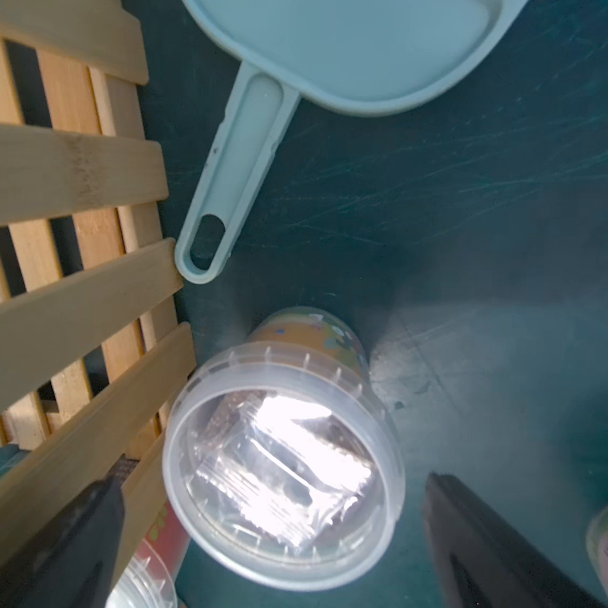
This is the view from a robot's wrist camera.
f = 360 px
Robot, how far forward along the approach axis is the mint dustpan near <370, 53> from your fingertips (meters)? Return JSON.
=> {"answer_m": 0.078}
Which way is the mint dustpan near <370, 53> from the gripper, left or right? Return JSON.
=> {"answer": "right"}
